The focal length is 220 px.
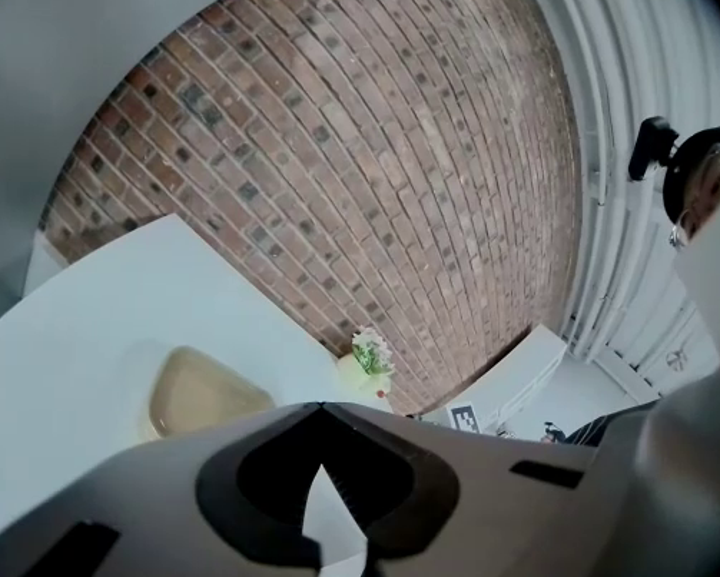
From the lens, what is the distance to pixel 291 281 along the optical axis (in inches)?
23.95

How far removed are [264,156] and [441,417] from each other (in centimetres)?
59.6

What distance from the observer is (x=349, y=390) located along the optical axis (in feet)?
2.237

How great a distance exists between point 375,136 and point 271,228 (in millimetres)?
366

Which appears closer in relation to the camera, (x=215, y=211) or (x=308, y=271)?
(x=215, y=211)

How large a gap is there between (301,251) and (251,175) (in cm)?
23.6

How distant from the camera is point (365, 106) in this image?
1.520ft

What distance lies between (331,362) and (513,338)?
1.415 meters

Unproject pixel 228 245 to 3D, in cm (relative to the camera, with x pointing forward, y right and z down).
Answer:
(49.0, -33.7, -11.6)

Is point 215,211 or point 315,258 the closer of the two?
point 215,211

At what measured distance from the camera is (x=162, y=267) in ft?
0.856

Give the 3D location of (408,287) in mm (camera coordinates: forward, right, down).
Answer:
(793, 178, -6)

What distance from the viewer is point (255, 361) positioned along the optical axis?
1.146ft

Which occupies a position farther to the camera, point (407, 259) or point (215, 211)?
point (407, 259)

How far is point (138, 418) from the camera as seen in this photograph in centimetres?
11.4

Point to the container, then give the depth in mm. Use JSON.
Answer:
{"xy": [202, 390], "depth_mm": 178}

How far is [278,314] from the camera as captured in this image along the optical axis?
582mm

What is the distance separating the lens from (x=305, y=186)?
50.4 centimetres
